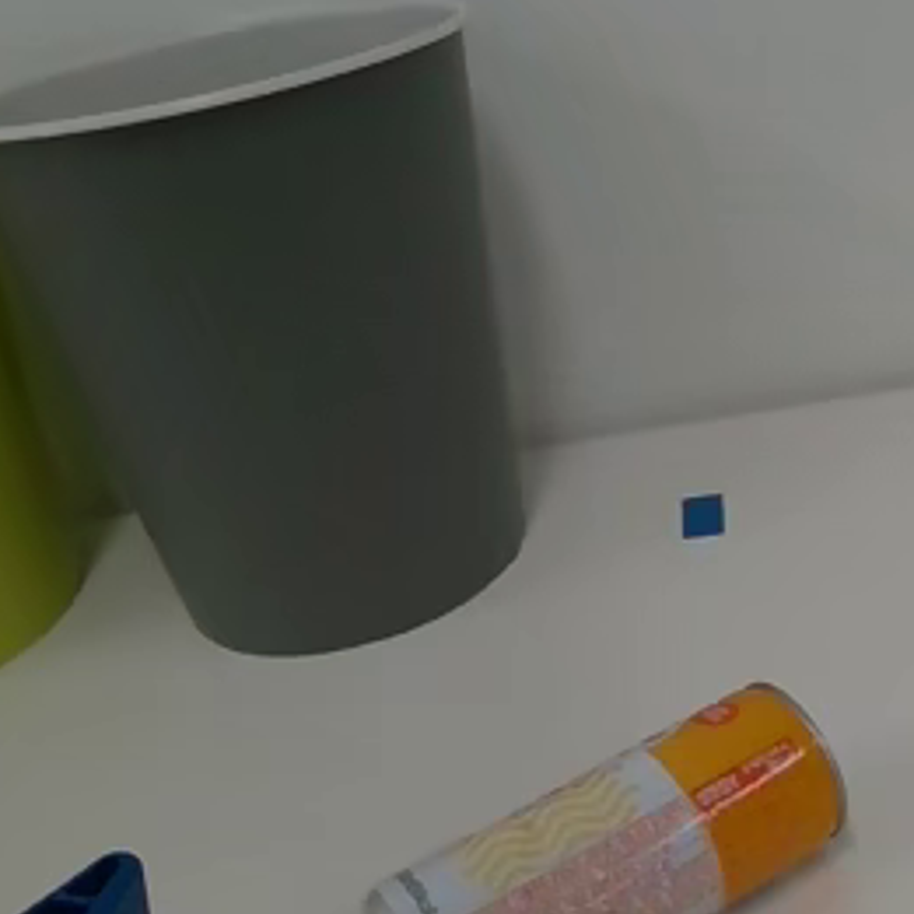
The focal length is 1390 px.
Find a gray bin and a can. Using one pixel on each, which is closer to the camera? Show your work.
Gray bin: pixel (264, 344), depth ≈ 49.9 cm
Can: pixel (611, 877), depth ≈ 36.5 cm
Comparison: 36.5 < 49.9
Answer: can
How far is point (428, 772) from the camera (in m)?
0.487
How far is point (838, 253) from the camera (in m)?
0.684
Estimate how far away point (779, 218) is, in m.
0.675
